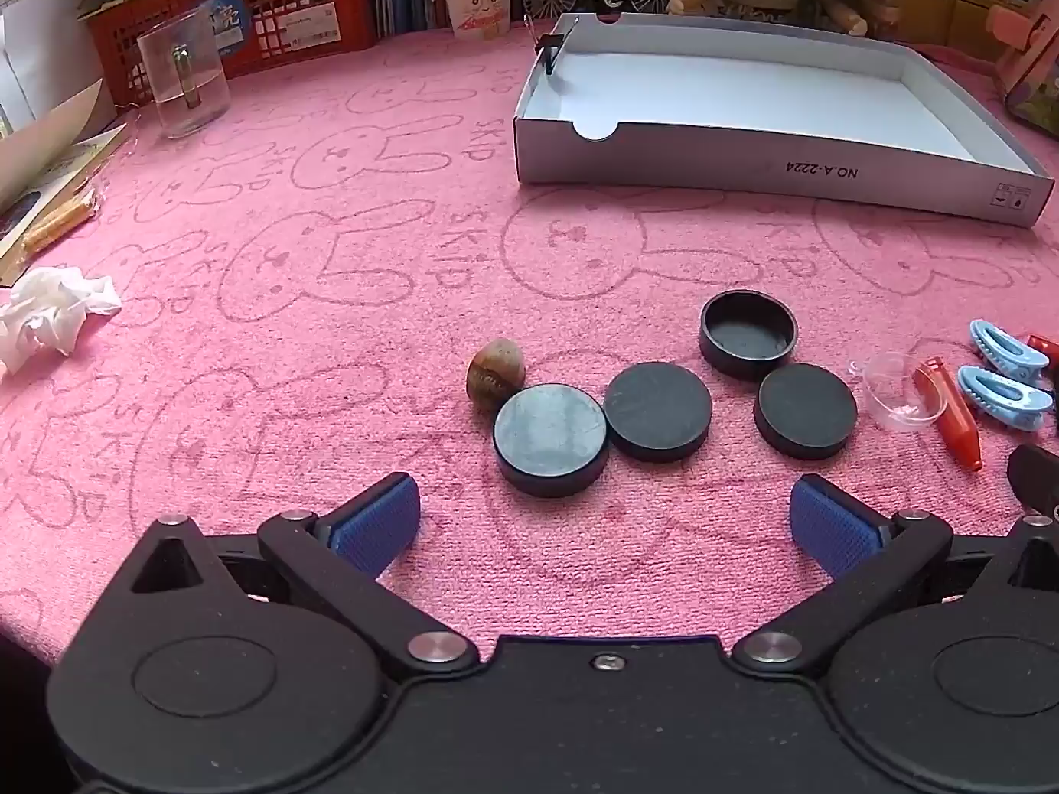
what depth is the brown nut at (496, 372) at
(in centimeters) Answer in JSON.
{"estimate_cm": 17.4}

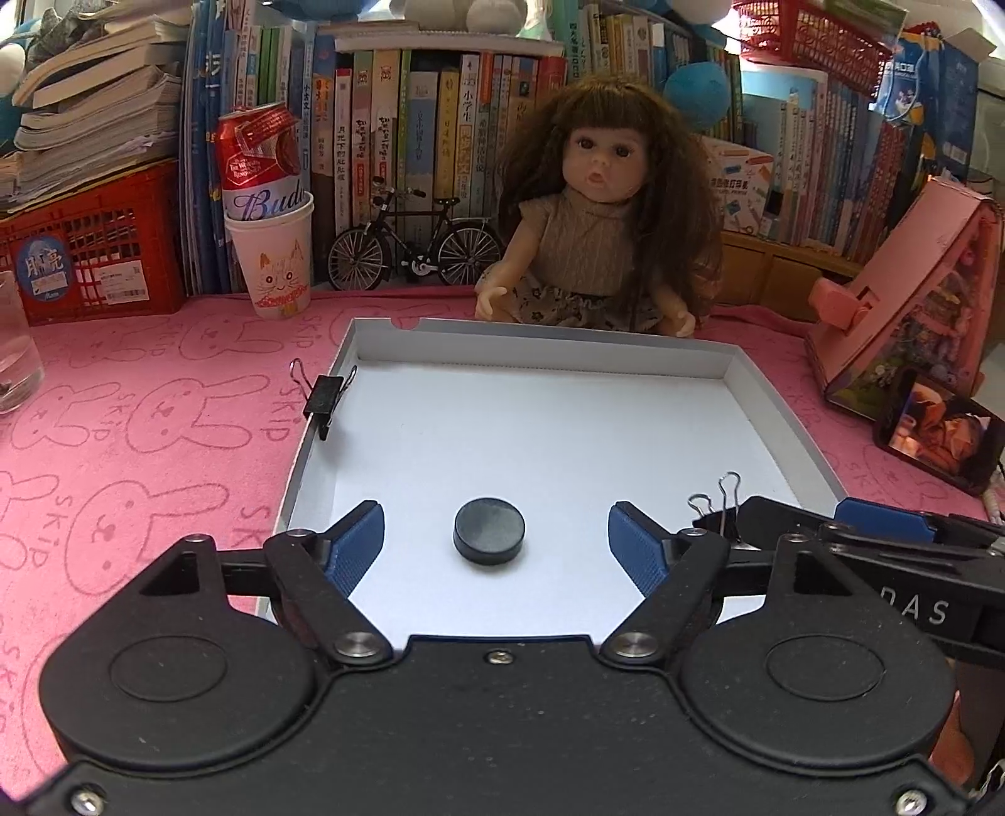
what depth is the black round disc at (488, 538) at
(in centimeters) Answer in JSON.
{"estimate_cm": 21.3}

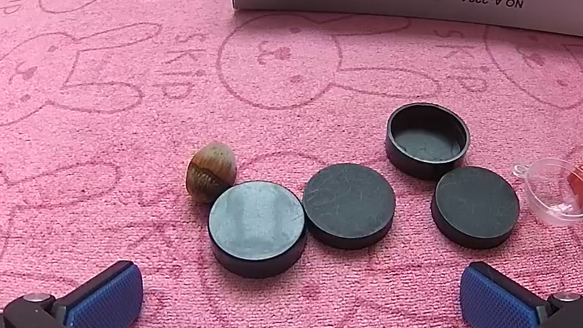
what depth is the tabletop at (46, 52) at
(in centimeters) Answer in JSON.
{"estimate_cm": 25.5}

